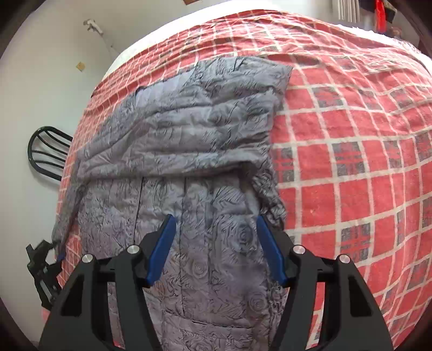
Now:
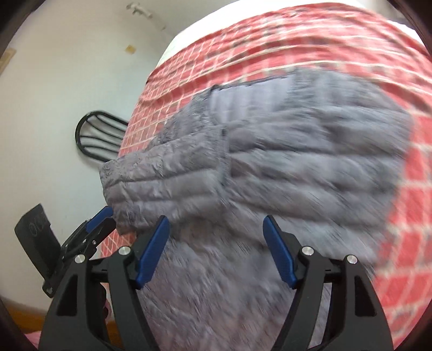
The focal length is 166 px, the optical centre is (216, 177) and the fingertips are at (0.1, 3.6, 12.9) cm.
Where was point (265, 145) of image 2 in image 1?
[162, 109]
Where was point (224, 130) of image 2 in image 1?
[138, 109]
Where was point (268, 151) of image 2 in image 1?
[164, 112]
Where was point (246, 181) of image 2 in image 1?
[147, 134]
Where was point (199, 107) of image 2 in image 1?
[127, 103]
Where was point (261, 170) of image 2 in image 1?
[157, 124]
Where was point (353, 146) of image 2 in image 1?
[226, 95]
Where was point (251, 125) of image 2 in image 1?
[156, 102]
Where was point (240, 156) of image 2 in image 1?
[145, 120]
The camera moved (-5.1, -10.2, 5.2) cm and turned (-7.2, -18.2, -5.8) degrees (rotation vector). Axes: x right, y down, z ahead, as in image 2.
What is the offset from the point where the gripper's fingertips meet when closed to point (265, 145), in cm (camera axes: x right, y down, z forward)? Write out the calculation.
Match in image 1: (162, 109)
Lens distortion: too large to triangulate
Estimated depth ≈ 18.2 cm
Right of the camera ≈ 5.6 cm
Down from the camera ≈ -3.7 cm
Offset = (right, down, depth) - fingertips = (5.6, -3.7, 18.2) - (0.1, 3.6, 12.9) = (5.5, -7.3, 5.3) cm
Would closing now pinch that exact spot? no
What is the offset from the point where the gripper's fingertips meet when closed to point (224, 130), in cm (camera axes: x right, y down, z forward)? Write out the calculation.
Match in image 1: (138, 109)
Lens distortion: too large to triangulate
Estimated depth ≈ 21.4 cm
Right of the camera ≈ 1.1 cm
Down from the camera ≈ -6.2 cm
Offset = (right, down, depth) - fingertips = (1.1, -6.2, 21.4) - (0.1, 3.6, 12.9) = (1.0, -9.8, 8.5) cm
Would closing now pinch that exact spot? no
